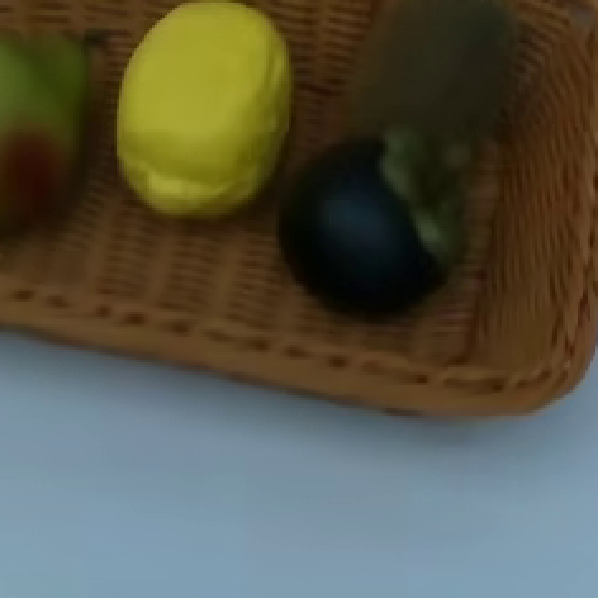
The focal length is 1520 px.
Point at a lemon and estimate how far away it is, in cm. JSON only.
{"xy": [203, 110], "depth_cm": 54.8}
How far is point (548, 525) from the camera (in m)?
0.541
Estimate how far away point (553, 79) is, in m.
0.593
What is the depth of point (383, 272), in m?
0.530
